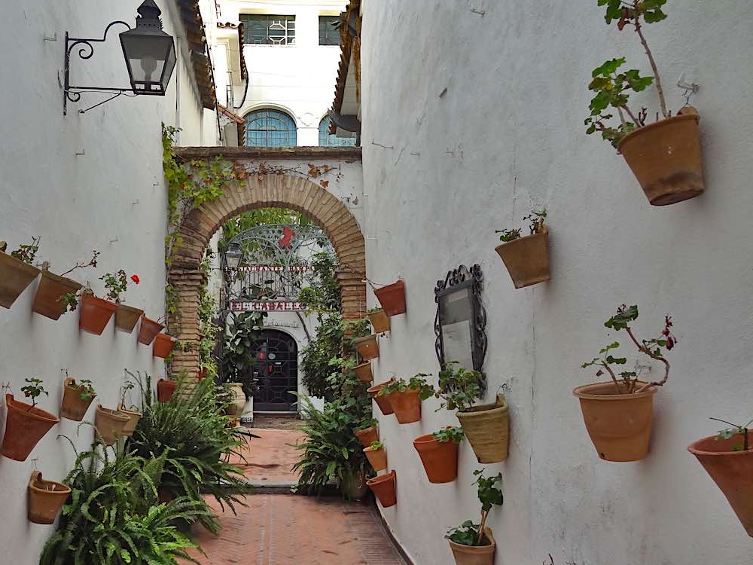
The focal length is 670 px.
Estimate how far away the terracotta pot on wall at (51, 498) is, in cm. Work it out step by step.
Edges: (38, 471), (38, 524)
Actual size ≈ 28.2 cm
Size in the image = 524 − 471 = 53 px
Distance from the camera = focal length × actual size / size in the image = 670 × 28.2 / 53 = 356.5 cm
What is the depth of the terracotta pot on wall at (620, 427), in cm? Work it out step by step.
Edges: (573, 391), (656, 391)
Actual size ≈ 20.1 cm
Size in the image = 656 − 573 = 83 px
Distance from the camera = focal length × actual size / size in the image = 670 × 20.1 / 83 = 162.3 cm
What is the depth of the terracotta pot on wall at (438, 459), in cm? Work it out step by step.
Edges: (434, 435), (434, 484)
Actual size ≈ 26.1 cm
Size in the image = 484 − 435 = 49 px
Distance from the camera = focal length × actual size / size in the image = 670 × 26.1 / 49 = 356.9 cm
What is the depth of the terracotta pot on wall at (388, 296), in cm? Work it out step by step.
Edges: (387, 284), (398, 315)
Actual size ≈ 26.3 cm
Size in the image = √((398 − 387)² + (315 − 284)²) = 33 px
Distance from the camera = focal length × actual size / size in the image = 670 × 26.3 / 33 = 534.0 cm
